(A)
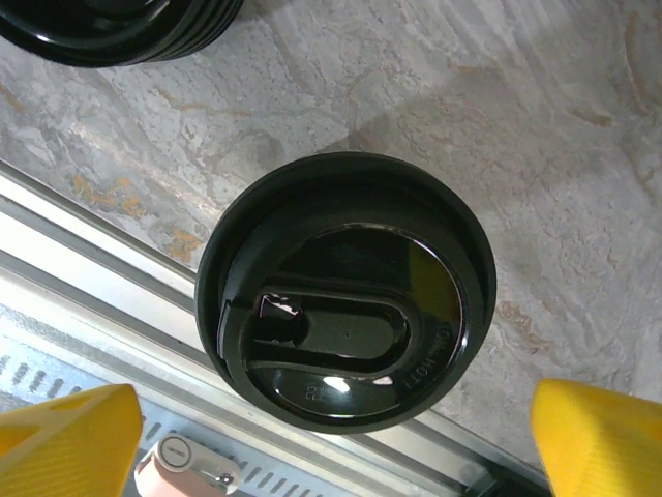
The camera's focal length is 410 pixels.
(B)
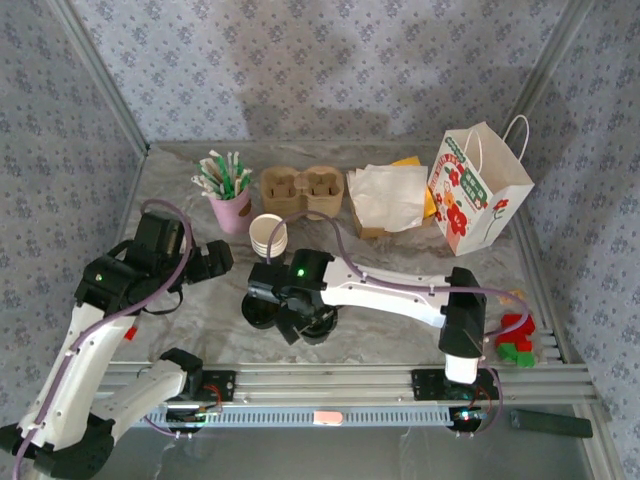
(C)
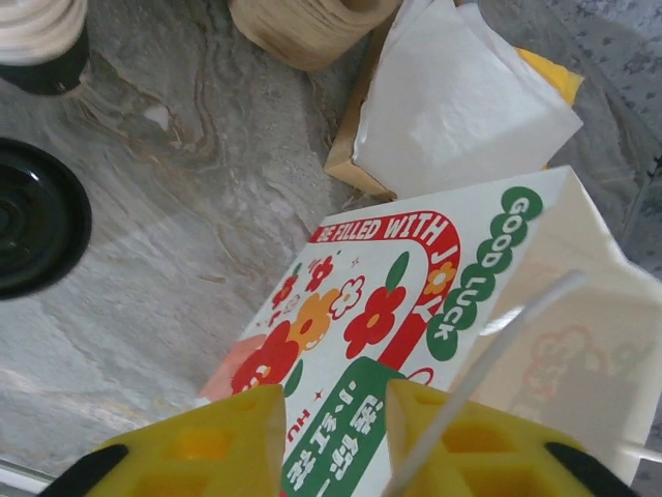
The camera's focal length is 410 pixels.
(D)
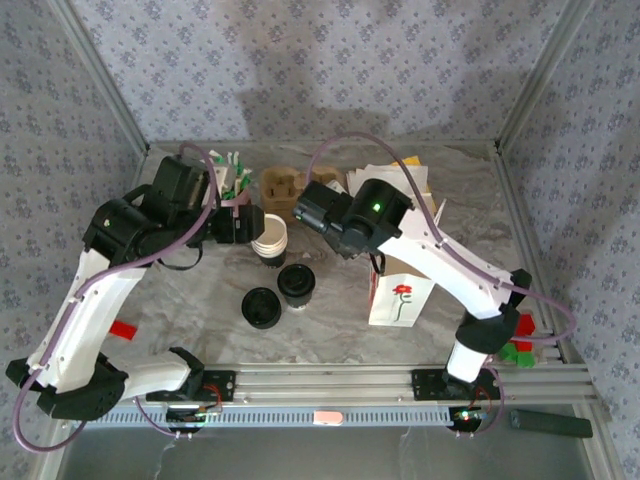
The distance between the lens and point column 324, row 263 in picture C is 12.7 inches.
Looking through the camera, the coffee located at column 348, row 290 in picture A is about 4.1 inches away.
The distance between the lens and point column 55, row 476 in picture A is 2.6 inches.
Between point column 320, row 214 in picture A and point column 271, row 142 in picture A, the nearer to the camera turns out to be point column 320, row 214 in picture A.
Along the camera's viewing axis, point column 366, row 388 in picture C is 7.0 inches out.
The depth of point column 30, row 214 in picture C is 8.3 inches.
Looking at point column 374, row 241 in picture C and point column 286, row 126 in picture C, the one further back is point column 286, row 126 in picture C.
